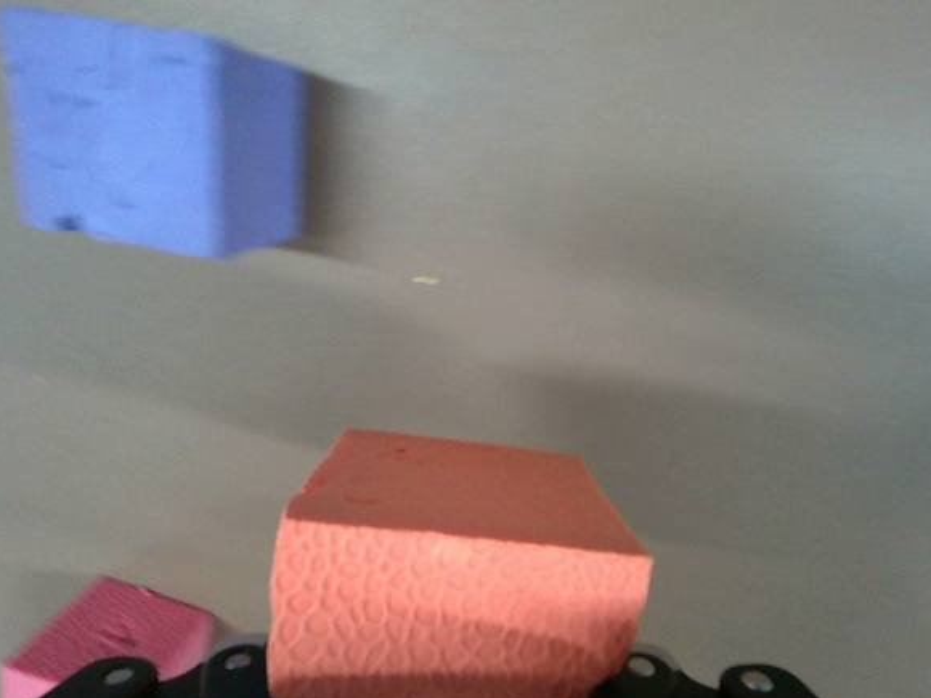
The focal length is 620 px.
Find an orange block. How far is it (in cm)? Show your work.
Position in the image: (461, 581)
Opposite edges: (272, 597), (639, 615)
Apparent span = sqrt((639 - 272)^2 + (615 - 597)^2) = 367 px
Actual span ≈ 6.3 cm
Depth = focal length * actual span / apparent span = 620 * 6.3 / 367 = 10.6 cm
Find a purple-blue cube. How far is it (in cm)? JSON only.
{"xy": [158, 137], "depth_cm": 17.1}
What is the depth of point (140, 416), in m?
0.274
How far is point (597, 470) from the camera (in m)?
0.256
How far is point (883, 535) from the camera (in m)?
0.250
